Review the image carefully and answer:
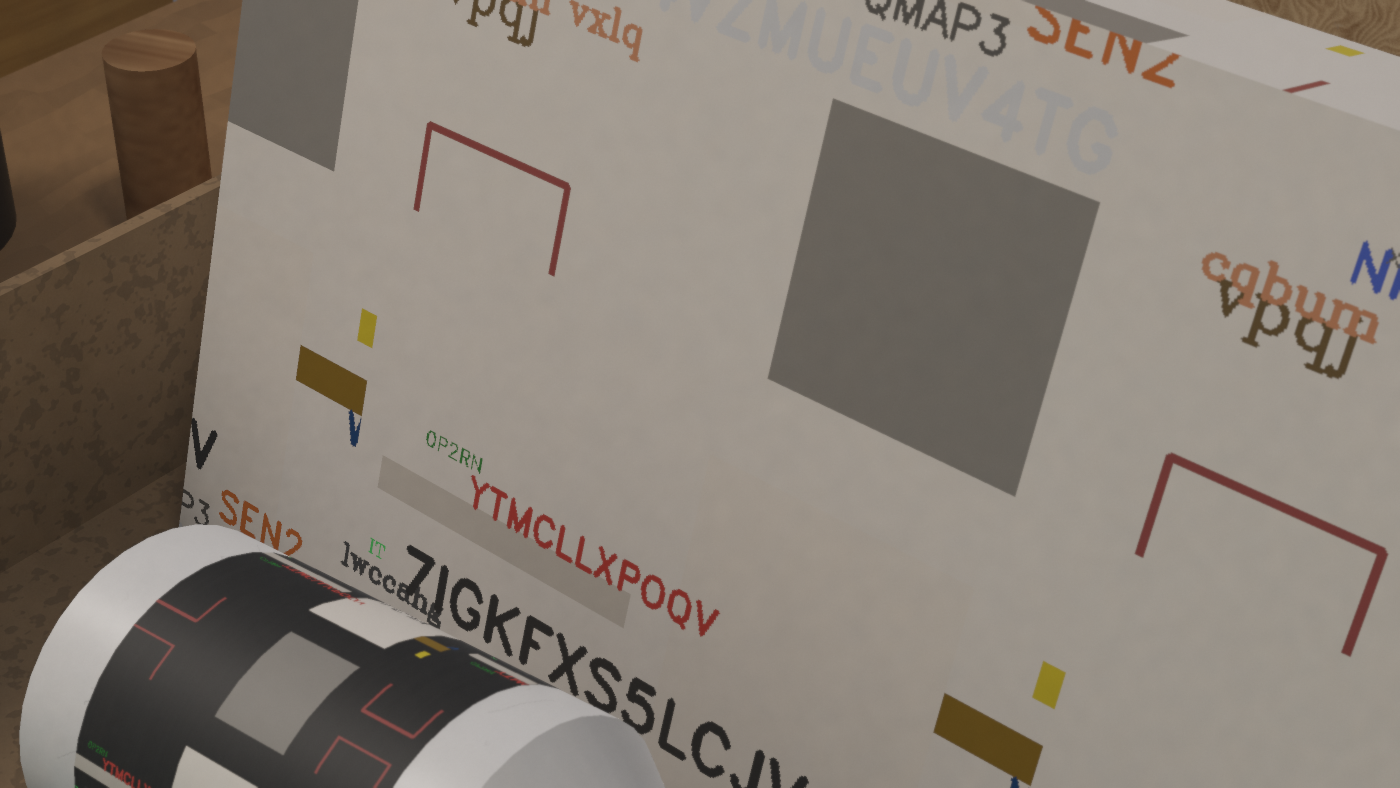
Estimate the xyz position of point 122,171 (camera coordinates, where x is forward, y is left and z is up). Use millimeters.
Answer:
(622, 166, 64)

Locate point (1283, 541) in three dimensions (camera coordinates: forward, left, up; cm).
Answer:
(33.7, -9.1, -2.3)

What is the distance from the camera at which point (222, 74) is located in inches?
28.62

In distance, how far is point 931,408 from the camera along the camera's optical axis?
1.217ft

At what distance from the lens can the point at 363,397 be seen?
45.5 centimetres

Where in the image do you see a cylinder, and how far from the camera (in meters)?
[156, 116], 0.606 meters

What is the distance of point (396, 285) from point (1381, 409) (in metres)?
0.204

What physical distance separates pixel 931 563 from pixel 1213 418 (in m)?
0.061

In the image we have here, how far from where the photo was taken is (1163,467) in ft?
1.139

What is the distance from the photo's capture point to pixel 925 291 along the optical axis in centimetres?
36.7

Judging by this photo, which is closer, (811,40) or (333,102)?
(811,40)

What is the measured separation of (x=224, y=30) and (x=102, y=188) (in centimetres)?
11.0

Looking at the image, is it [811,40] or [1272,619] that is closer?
[1272,619]

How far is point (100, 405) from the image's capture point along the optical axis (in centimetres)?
51.9

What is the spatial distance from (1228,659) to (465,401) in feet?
0.542

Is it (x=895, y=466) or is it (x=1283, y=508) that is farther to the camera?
(x=895, y=466)

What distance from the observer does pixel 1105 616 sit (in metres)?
0.359

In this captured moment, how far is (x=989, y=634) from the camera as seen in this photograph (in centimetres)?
37.3
